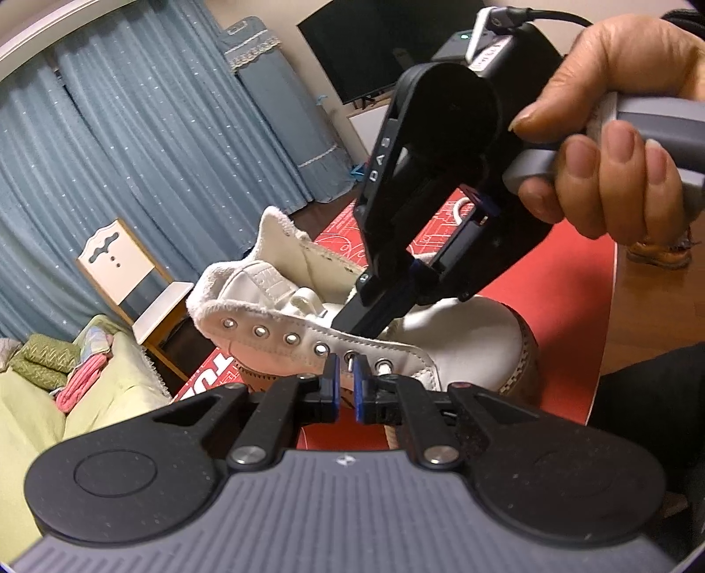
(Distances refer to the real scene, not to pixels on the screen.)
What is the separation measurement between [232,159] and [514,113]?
2.573 m

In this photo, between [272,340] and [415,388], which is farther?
[272,340]

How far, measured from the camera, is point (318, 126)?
235.2 cm

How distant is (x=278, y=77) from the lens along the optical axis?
6.824ft

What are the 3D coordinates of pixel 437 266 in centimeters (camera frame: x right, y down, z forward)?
(5.1, -0.8, 17.7)

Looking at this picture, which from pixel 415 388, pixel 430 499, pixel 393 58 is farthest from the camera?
pixel 393 58

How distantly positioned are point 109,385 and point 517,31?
1643 mm

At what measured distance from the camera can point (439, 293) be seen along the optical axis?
0.173 metres

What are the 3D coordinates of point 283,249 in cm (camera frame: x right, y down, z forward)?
(-3.9, -2.0, 20.6)

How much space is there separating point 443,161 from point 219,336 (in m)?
0.145

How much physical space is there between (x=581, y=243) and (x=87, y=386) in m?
1.888

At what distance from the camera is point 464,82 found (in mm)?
116

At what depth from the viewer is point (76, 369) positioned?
1.222 m

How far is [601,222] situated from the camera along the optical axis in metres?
0.104

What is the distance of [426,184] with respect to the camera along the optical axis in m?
0.142

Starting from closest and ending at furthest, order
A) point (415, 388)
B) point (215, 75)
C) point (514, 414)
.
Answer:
point (514, 414)
point (415, 388)
point (215, 75)

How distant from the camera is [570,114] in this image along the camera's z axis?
9.2 cm

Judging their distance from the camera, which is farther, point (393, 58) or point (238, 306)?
point (393, 58)

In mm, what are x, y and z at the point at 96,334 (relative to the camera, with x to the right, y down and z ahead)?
(-1463, 314, 1504)

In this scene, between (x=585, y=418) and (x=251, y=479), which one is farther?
(x=585, y=418)

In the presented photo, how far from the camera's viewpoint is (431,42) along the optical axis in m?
1.434

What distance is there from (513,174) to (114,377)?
1.590 meters

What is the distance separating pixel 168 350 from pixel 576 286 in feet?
7.671
